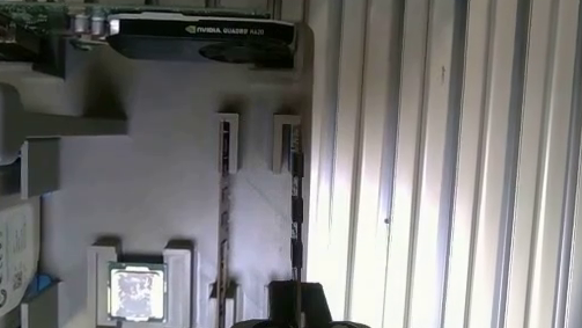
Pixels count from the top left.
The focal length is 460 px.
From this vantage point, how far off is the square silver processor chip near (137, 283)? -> Somewhere near 0.283 m.
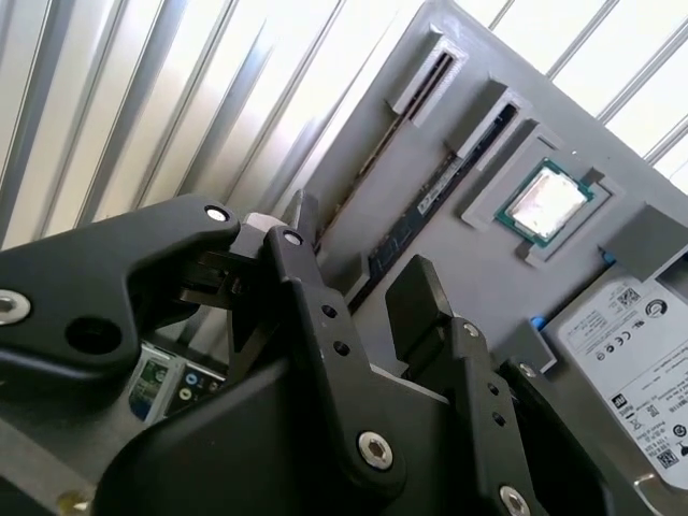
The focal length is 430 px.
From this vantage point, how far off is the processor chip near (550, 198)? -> Somewhere near 0.214 m.
